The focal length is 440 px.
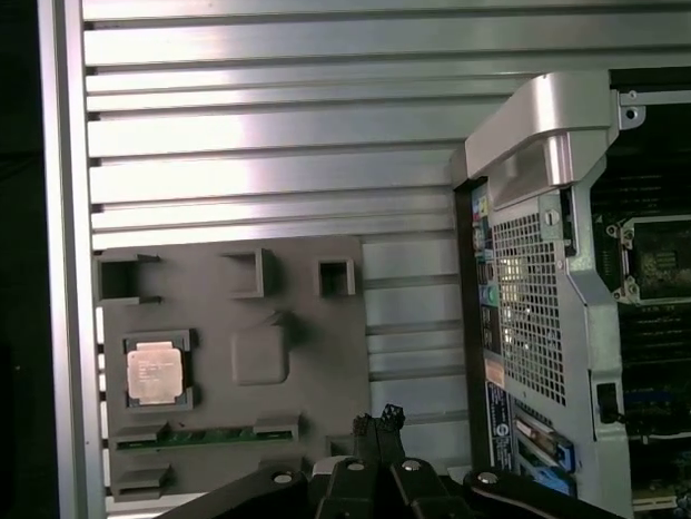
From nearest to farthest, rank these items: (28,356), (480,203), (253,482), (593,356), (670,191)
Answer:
1. (253,482)
2. (593,356)
3. (480,203)
4. (670,191)
5. (28,356)

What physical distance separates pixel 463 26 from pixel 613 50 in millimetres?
139

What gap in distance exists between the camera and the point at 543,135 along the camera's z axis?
8.99 inches

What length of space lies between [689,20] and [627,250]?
223 mm

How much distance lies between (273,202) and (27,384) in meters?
1.180

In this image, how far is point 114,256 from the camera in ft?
1.099

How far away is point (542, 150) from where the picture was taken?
23.6 cm

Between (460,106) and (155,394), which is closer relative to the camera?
(155,394)

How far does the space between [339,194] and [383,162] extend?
48mm

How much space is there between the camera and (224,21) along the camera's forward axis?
0.387 m

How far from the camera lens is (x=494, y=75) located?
0.393 m

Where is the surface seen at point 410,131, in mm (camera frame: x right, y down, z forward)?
(57, -112, 389)

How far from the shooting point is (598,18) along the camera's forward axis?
1.298 ft

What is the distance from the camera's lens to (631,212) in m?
0.373

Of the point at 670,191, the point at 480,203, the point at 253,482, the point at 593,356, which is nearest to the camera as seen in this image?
the point at 253,482

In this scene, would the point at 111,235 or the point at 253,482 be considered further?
the point at 111,235

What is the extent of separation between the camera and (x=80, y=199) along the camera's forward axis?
37.6 centimetres

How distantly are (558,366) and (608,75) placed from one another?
0.513 ft

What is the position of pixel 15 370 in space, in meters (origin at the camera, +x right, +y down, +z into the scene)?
(-0.887, 0.297, 1.172)

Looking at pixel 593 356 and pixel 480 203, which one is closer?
pixel 593 356

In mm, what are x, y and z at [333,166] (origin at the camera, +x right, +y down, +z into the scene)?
(-11, -81, 385)

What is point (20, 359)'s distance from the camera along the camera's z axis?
3.850 ft

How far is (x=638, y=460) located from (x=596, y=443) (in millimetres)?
210
